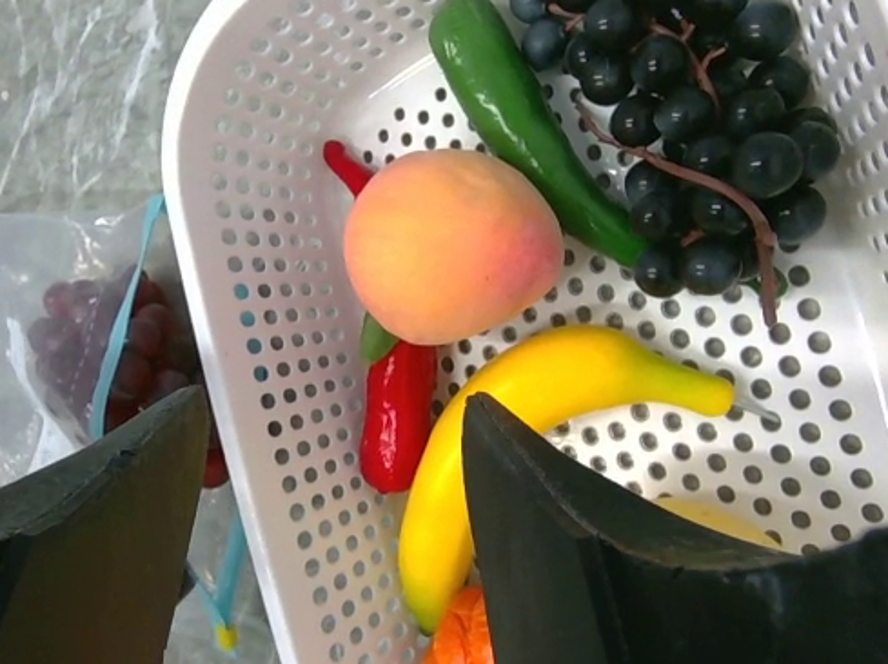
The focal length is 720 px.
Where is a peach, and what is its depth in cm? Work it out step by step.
Position in the image: (453, 240)
Endpoints: (360, 300), (531, 187)
Apparent size = sqrt((531 - 360)^2 + (300 - 187)^2) = 205 px
True size ≈ 7.1 cm
Distance from the camera = focal length * true size / apparent size = 720 * 7.1 / 205 = 24.9 cm
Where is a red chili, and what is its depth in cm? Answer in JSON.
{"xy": [400, 381], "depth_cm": 29.9}
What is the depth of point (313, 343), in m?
0.314
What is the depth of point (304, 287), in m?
0.323
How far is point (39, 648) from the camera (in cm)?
7.4
